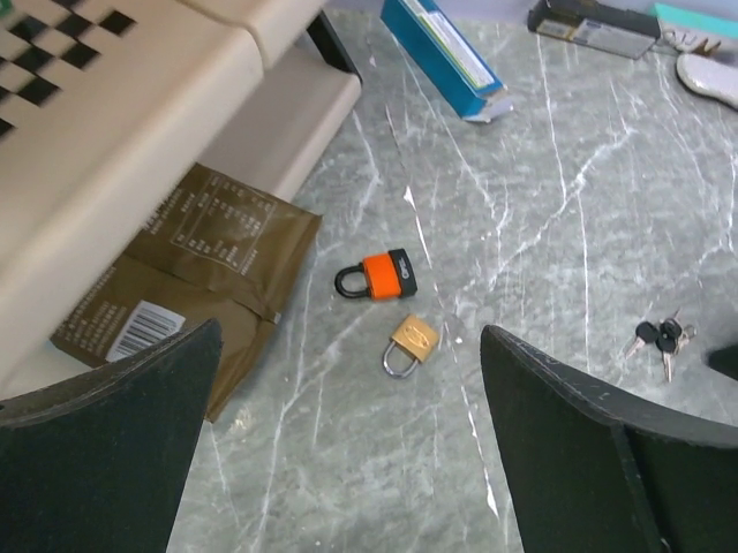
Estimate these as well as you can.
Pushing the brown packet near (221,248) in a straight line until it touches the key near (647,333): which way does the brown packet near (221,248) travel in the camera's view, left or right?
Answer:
Right.
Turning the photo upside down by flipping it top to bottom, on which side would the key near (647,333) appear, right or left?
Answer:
Right.
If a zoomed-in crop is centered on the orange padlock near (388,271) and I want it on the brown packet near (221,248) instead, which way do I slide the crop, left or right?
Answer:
Left.
